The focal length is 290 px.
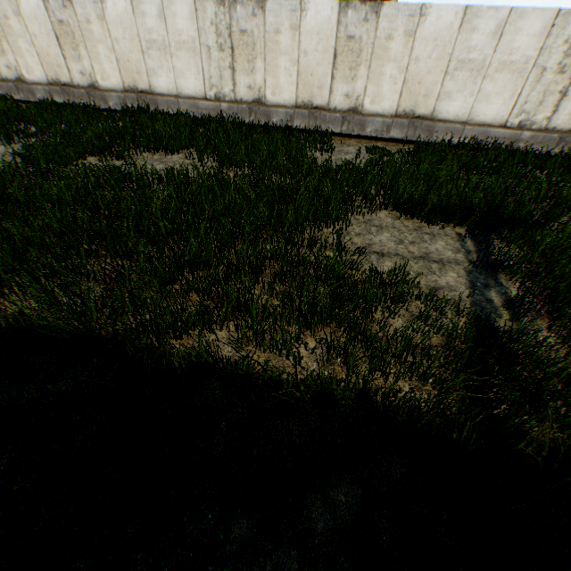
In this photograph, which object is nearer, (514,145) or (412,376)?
(412,376)

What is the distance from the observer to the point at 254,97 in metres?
11.0

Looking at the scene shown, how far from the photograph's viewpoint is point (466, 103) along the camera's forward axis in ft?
31.8

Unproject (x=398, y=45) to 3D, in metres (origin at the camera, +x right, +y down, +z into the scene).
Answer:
(3.62, -7.72, 9.16)

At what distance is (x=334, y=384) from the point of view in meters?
2.64

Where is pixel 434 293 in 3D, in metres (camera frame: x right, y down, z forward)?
(2.06, 0.12, 3.96)

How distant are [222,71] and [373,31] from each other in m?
5.42

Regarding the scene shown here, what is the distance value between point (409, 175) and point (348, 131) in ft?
16.2

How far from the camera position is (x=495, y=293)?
4.31m

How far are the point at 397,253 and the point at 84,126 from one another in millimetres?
12162

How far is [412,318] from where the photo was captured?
3.85m

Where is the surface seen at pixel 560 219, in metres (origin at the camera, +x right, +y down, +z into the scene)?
(6.20, -1.50, 6.43)

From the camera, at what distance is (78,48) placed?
37.3 ft

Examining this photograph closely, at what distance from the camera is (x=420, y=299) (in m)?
4.00

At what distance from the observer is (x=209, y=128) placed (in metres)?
10.7

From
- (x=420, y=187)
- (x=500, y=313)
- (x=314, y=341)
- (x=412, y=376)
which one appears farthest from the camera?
(x=420, y=187)

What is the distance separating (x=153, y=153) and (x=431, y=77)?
931cm

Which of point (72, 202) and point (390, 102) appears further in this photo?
point (390, 102)

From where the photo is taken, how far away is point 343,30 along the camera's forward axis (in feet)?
30.4

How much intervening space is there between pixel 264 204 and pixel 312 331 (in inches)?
130

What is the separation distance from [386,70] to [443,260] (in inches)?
327

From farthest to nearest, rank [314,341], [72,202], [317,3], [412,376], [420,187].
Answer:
[317,3] → [420,187] → [72,202] → [314,341] → [412,376]

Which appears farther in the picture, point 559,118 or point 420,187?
point 559,118
